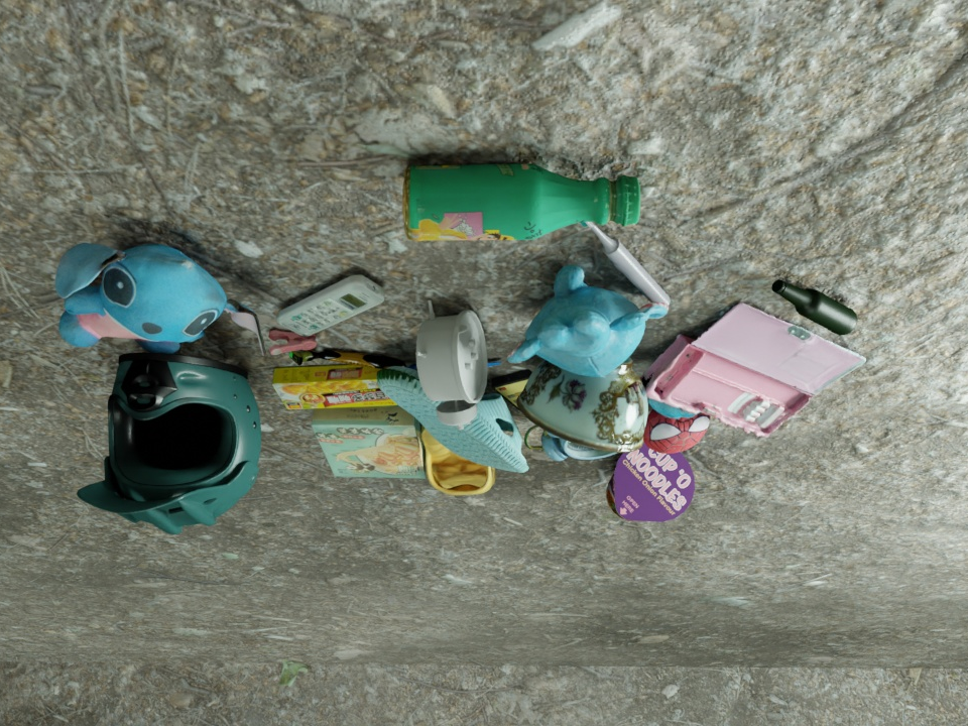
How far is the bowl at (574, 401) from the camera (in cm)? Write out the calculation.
Edge pixels: (518, 406), (648, 406)
True size ≈ 15.5 cm
Size in the image = 648 − 518 = 130 px
Focal length ≈ 930 px
Distance from the camera = focal length × true size / size in the image = 930 × 15.5 / 130 = 110.9 cm
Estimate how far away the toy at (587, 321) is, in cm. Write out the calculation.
Edge pixels: (575, 265), (518, 363)
True size ≈ 12.0 cm
Size in the image = √((575 − 518)² + (363 − 265)²) = 113 px
Distance from the camera = focal length × true size / size in the image = 930 × 12.0 / 113 = 98.8 cm
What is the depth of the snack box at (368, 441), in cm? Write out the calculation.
Edge pixels: (317, 440), (420, 441)
True size ≈ 14.8 cm
Size in the image = √((420 − 317)² + (441 − 440)²) = 103 px
Distance from the camera = focal length × true size / size in the image = 930 × 14.8 / 103 = 133.6 cm
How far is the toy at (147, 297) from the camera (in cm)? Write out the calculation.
Edge pixels: (58, 329), (261, 333)
True size ≈ 21.6 cm
Size in the image = √((261 − 58)² + (333 − 329)²) = 203 px
Distance from the camera = focal length × true size / size in the image = 930 × 21.6 / 203 = 99.0 cm
